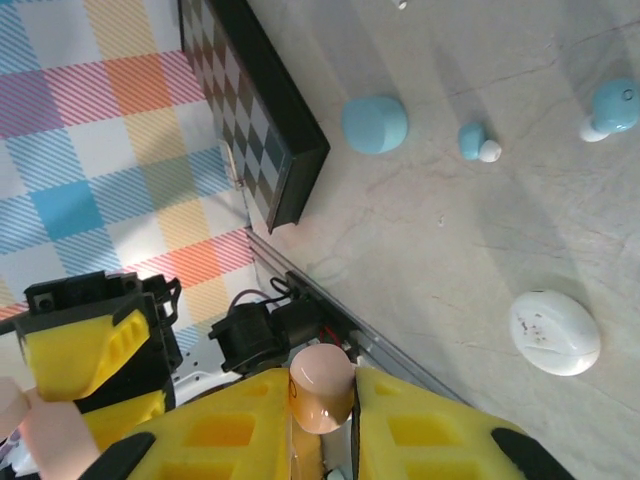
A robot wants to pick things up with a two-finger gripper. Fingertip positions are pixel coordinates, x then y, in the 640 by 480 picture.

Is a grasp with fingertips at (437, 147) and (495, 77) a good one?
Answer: No

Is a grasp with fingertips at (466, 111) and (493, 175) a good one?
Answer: Yes

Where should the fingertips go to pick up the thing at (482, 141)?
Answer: [[468, 183], [497, 92]]

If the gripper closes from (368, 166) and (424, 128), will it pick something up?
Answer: No

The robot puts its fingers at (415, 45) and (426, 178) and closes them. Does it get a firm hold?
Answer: No

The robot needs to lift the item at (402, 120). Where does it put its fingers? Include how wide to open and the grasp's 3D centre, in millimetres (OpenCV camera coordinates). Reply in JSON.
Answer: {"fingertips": [[374, 79], [386, 161]], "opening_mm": 62, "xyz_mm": [51, -92, 304]}

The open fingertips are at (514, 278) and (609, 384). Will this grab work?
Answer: Yes

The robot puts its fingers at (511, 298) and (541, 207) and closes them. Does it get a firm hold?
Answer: No

